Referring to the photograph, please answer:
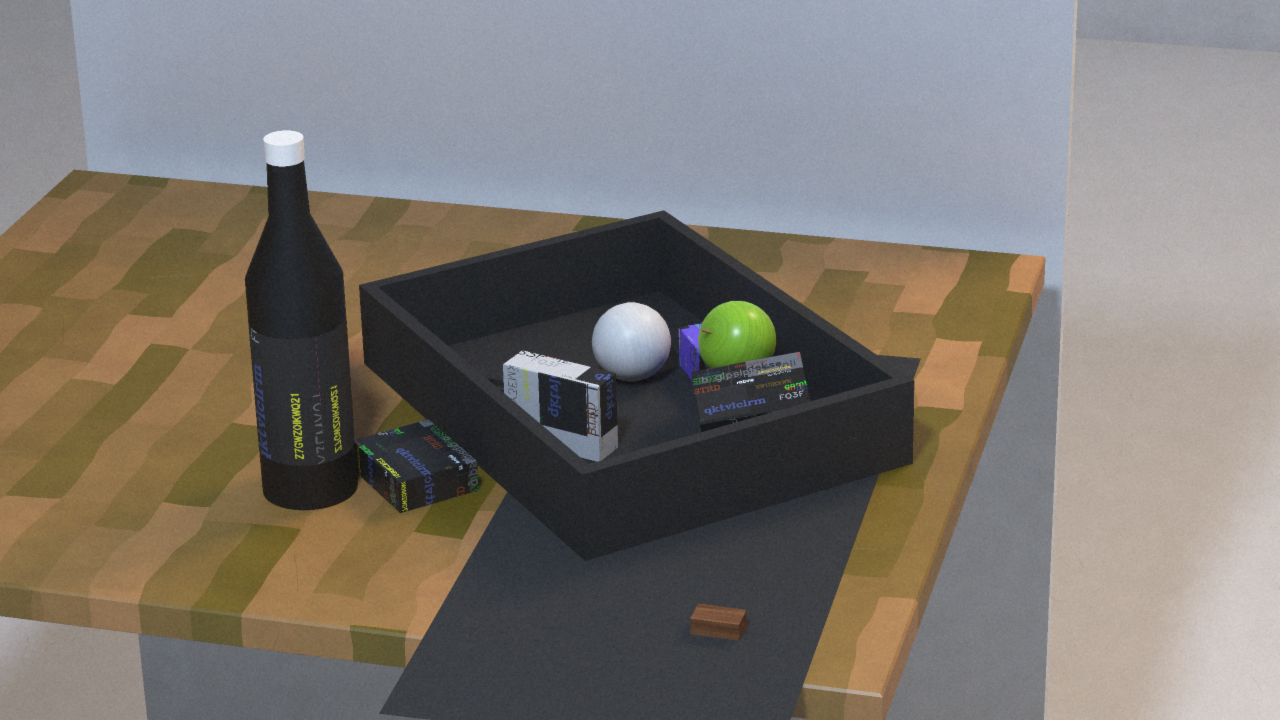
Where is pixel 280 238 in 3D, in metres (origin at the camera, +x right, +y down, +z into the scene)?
(-0.274, -0.093, 2.376)

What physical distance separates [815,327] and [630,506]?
0.921 feet

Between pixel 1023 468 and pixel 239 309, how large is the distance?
0.782m

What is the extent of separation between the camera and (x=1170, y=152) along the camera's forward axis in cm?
511.9

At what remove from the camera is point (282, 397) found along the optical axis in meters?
2.417

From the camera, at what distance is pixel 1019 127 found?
287.5 centimetres

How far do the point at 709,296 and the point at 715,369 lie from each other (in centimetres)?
22.7

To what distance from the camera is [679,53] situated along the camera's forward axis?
2.933 m

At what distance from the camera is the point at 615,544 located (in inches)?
93.94

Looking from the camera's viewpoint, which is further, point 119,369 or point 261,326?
point 119,369

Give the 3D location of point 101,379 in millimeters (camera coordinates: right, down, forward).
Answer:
(-462, 17, 2676)

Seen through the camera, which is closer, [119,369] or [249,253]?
[119,369]

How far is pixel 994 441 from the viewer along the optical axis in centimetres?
302.3

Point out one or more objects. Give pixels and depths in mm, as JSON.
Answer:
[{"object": "box", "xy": [566, 401], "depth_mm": 2505}]

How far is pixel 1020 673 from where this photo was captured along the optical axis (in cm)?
313.0

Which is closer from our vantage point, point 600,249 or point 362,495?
point 362,495

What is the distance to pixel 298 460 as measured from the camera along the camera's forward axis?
2.439m

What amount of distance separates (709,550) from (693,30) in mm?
699
